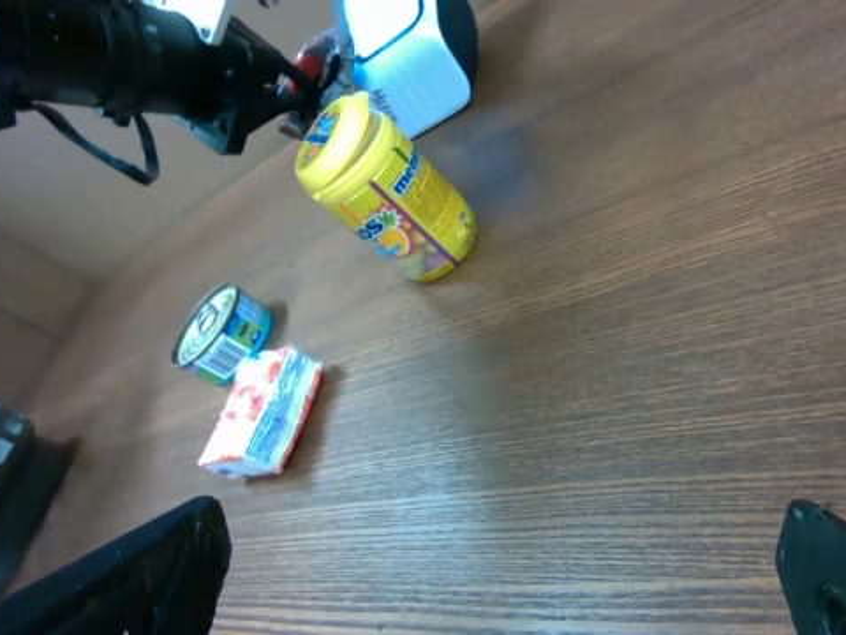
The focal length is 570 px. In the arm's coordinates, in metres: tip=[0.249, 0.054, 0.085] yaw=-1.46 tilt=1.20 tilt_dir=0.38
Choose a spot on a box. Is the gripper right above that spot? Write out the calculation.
Box: at (275, 385)
Going straight down, the gripper lands at: (701, 629)
Offset right in the picture ≈ -0.205 m
Offset up in the picture ≈ 0.139 m
Picture right, in the arm's axes = (cos(yaw), sin(yaw)) = (cos(-1.46), sin(-1.46)) = (0.111, -0.994)
Picture up, in the arm's axes = (-sin(yaw), cos(yaw)) = (0.994, 0.111)
Move = offset right × picture right + offset up × picture up = -0.205 × (0.111, -0.994) + 0.139 × (0.994, 0.111) = (0.115, 0.219) m
Goal = tip + move = (0.249, 0.054) + (0.115, 0.219) = (0.364, 0.273) m
Distance to move = √(0.115² + 0.219²) = 0.247 m
Lined up (within 0.02 m)? 0.247 ≥ 0.02, so no
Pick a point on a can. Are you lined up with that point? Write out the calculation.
Can: at (224, 332)
Going straight down, the gripper lands at: (701, 629)
Offset right in the picture ≈ -0.288 m
Offset up in the picture ≈ 0.210 m
Picture right, in the arm's axes = (cos(yaw), sin(yaw)) = (cos(-1.46), sin(-1.46)) = (0.111, -0.994)
Picture up, in the arm's axes = (-sin(yaw), cos(yaw)) = (0.994, 0.111)
Move = offset right × picture right + offset up × picture up = -0.288 × (0.111, -0.994) + 0.210 × (0.994, 0.111) = (0.177, 0.310) m
Goal = tip + move = (0.249, 0.054) + (0.177, 0.310) = (0.426, 0.364) m
Distance to move = √(0.177² + 0.310²) = 0.357 m
Lined up (within 0.02 m)? 0.357 ≥ 0.02, so no
